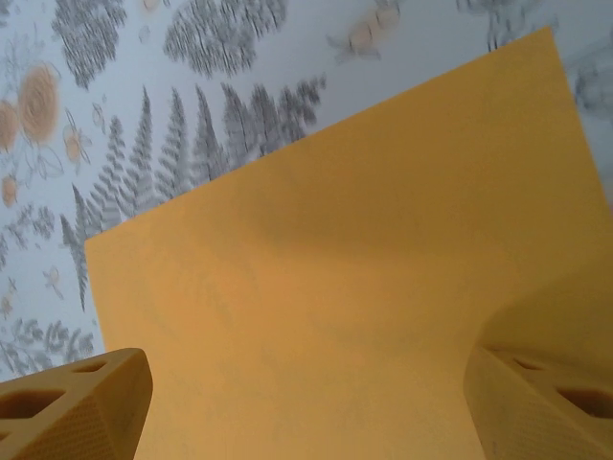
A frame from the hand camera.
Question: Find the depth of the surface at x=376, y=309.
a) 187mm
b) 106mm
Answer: b) 106mm

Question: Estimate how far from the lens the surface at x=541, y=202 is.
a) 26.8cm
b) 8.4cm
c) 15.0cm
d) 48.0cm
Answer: b) 8.4cm

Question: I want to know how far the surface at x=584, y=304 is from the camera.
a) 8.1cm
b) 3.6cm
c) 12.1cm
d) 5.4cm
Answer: a) 8.1cm

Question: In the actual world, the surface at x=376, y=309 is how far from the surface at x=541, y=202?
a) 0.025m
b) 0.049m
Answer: b) 0.049m

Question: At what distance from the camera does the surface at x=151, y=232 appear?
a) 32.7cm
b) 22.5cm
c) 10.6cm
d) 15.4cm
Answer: d) 15.4cm

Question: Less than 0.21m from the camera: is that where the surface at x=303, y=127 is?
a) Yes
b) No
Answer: a) Yes

